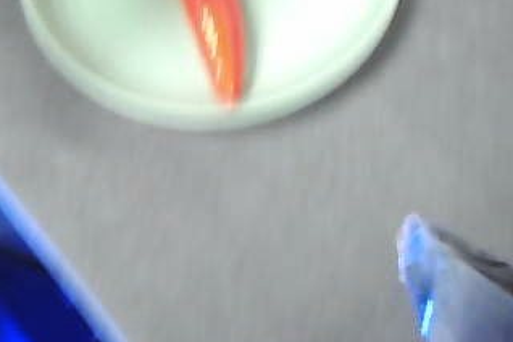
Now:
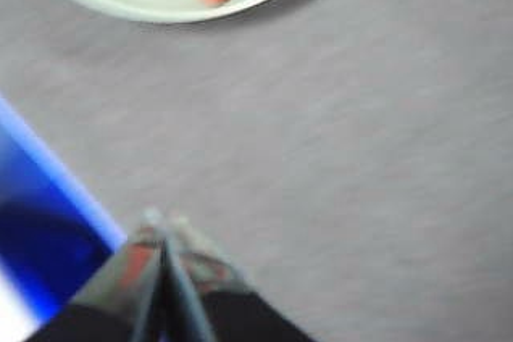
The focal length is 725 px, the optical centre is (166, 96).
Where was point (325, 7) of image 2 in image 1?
[339, 116]
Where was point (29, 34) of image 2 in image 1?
[31, 117]
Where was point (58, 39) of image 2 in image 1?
[61, 125]
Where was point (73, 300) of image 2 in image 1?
on the gripper
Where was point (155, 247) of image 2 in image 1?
on the gripper
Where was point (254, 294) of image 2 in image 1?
on the gripper
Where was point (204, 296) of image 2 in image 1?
on the gripper
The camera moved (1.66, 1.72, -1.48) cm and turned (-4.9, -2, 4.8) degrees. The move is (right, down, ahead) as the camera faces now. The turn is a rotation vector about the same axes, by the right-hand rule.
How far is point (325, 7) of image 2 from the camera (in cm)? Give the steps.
Match in image 1: (339, 116)
Lens distortion: small
Without the rotation = (339, 116) rotated by (4.9, 2, -4.8) degrees = (365, 38)
Parallax in x = 365 - 325 = 40 px
Pixels from centre = 365 - 166 = 199 px
Depth = (focal length · move right - pixels from centre · move ahead) / parallax = (725 · 1.66 - 199 · (-1.48)) / 40 = (1203.5 - (-294.52)) / 40 = 1498.02 / 40 = 37.5 cm
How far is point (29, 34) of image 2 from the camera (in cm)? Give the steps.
Match in image 1: (31, 117)
Lens distortion: small
Without the rotation = (31, 117) rotated by (4.9, 2, -4.8) degrees = (57, 65)
Parallax in y = 65 - 34 = 31 px
Pixels from centre = 65 - 96 = -31 px
Depth = (focal length · move down - pixels from centre · move ahead) / parallax = (725 · 1.72 - (-31) · (-1.48)) / 31 = (1247 - 45.88) / 31 = 1201.12 / 31 = 38.7 cm
